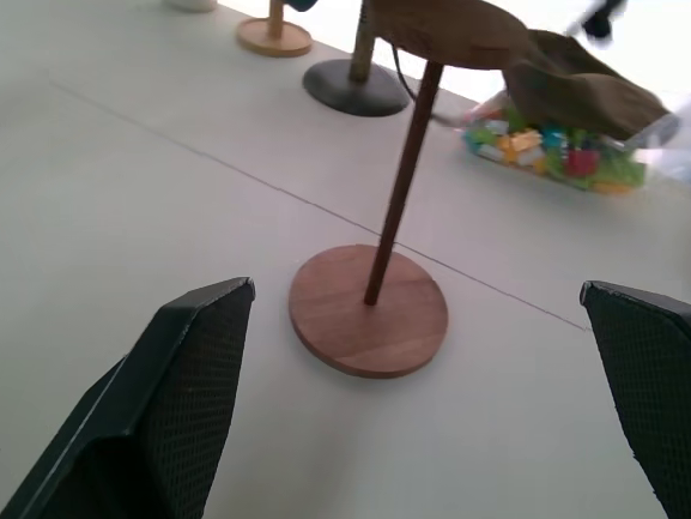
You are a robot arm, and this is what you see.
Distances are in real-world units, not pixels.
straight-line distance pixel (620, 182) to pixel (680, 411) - 50 centimeters
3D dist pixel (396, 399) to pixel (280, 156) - 26 centimeters
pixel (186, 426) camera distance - 7 centimeters
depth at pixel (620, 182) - 50 centimeters
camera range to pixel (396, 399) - 28 centimeters
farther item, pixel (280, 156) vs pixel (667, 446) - pixel (280, 156)
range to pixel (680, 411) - 7 centimeters
